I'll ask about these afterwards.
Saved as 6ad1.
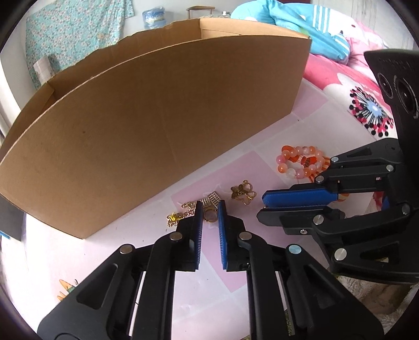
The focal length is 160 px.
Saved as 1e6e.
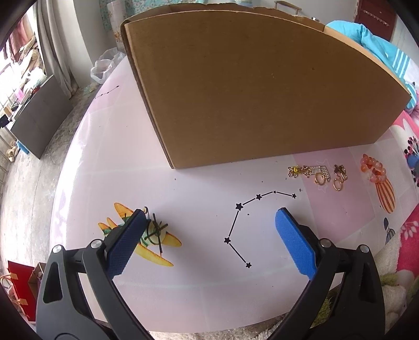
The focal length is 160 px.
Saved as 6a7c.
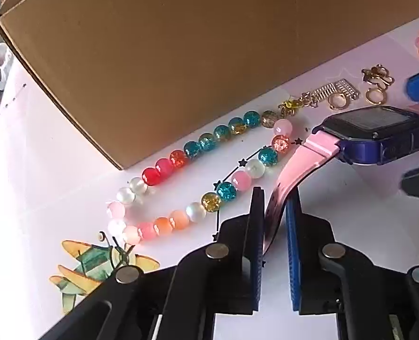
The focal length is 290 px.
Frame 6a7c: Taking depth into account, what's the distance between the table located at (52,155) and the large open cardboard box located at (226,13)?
16.6 cm
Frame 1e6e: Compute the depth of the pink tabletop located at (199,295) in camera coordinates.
8.1 cm
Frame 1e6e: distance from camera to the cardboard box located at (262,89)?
7.5 cm
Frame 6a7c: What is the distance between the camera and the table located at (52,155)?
20.2 cm
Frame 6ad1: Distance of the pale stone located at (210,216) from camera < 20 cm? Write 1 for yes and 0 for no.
1
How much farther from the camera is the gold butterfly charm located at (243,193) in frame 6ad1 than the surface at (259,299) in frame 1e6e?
5.5 cm
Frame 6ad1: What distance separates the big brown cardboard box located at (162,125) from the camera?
8.7 cm
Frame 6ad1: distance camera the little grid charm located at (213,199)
13.1 cm
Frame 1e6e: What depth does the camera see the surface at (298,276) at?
8.5 cm
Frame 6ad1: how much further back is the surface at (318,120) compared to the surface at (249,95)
7.2 cm
